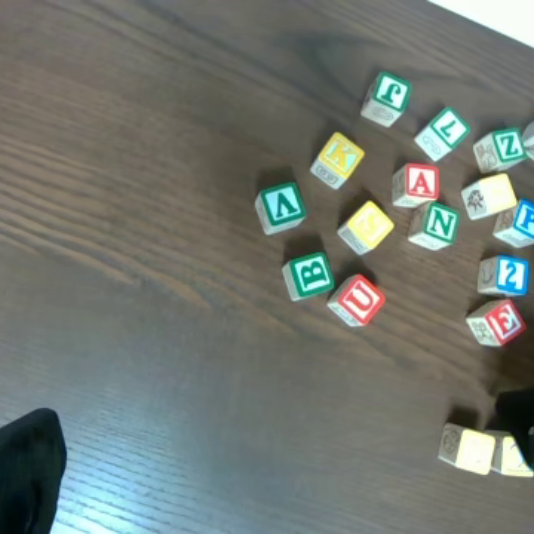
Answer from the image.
Toward which side of the frame must the red-bordered cube at 358,298 be moved to get to the blue-lettered block at 519,223? Select left or right.
A. left B. right
=> B
Compared with the blue-lettered block at 519,223, is the wooden block at 341,155 on the right or the left in the picture?
A. left B. right
=> A
Down or up in the picture: which way must the red-bordered cube at 358,298 go to end up at the wooden block at 341,155?
A. down B. up
=> B
Advancing 24 centimeters: do the gripper fingertips pass the wooden block at 341,155?
A. Yes B. No
=> B
Would the gripper fingertips undershoot the blue-lettered block at 519,223 given a forward move of 80 centimeters?
A. Yes B. No
=> B
